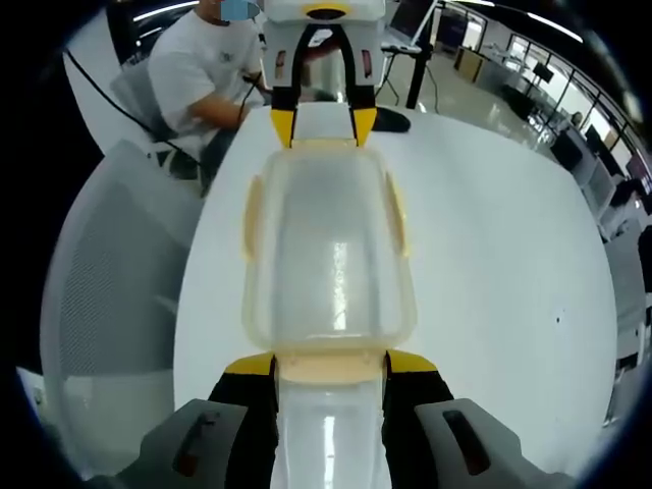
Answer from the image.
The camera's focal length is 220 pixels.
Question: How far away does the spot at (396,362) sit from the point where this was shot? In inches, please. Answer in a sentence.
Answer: The z-distance from the camera to the spot at (396,362) is 3.6 in.

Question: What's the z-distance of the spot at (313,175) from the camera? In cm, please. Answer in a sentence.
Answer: The depth of the spot at (313,175) is 20.6 cm.

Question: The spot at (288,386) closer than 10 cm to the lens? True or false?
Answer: False

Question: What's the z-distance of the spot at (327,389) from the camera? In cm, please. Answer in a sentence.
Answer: The spot at (327,389) sits 18.9 cm from the camera.

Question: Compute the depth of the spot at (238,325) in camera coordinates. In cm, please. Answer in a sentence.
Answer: The distance from the camera to the spot at (238,325) is 21.6 cm.

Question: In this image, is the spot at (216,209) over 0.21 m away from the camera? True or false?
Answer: True

